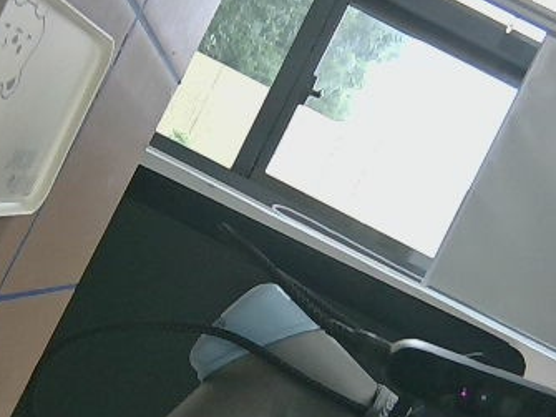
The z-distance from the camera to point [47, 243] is 1068 millimeters.
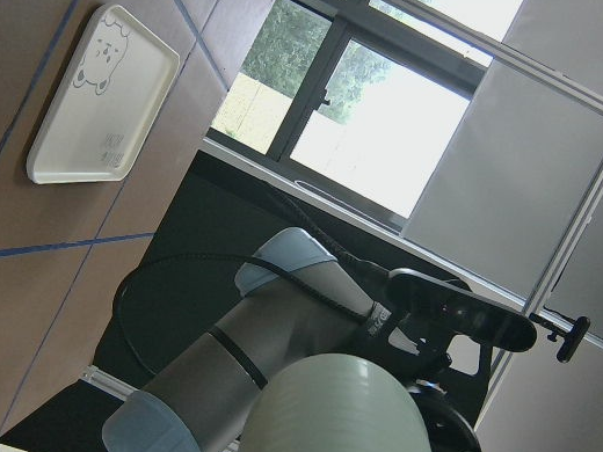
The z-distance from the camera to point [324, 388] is 280 millimeters.
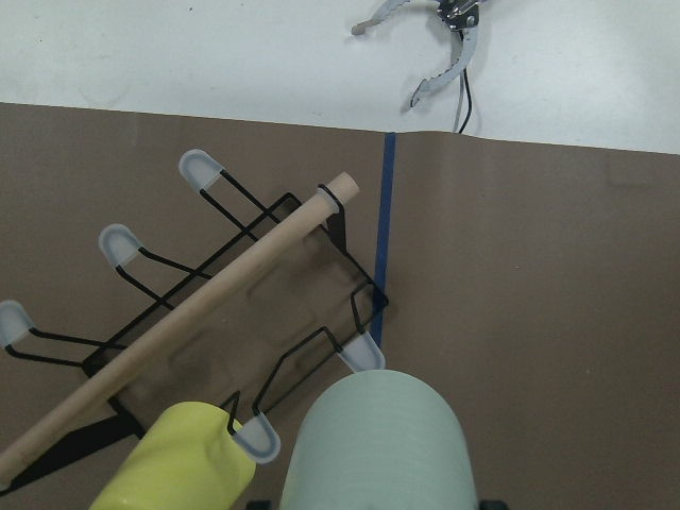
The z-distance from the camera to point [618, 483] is 410 millimeters.
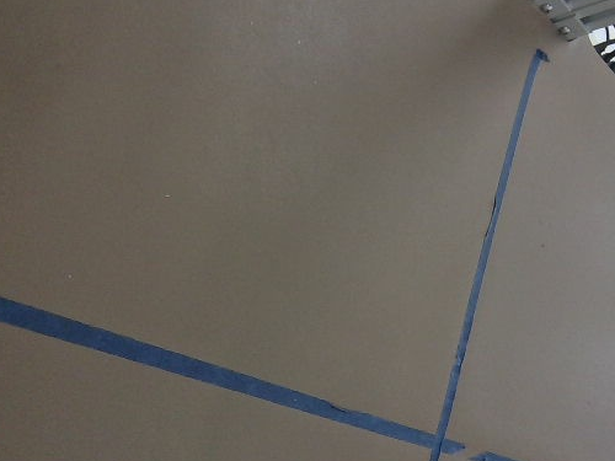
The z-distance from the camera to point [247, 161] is 327 millimeters.
